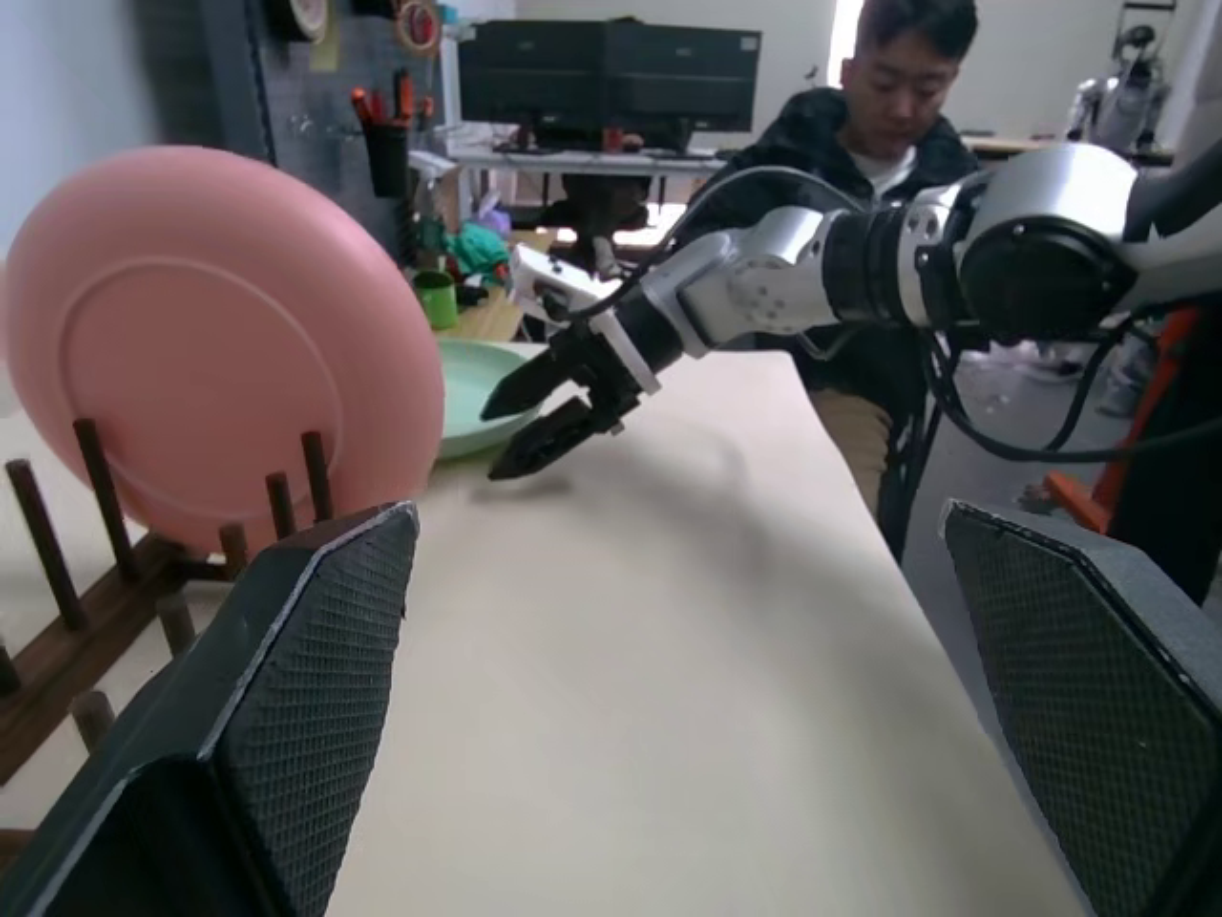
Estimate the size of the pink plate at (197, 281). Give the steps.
Actual size ≈ 14.3 cm
Edges: (152, 147), (265, 484)
Size in the image = √((265 − 152)² + (484 − 147)²) = 355 px
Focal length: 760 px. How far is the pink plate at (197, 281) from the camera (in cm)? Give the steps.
Distance from the camera = focal length × actual size ÷ size in the image = 760 × 14.3 ÷ 355 = 30.6 cm
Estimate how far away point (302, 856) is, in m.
0.067
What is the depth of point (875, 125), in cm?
102.6
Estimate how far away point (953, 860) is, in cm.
24.8
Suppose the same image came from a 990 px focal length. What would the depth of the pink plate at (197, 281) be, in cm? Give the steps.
Distance from the camera = focal length × actual size ÷ size in the image = 990 × 14.3 ÷ 355 = 39.9 cm
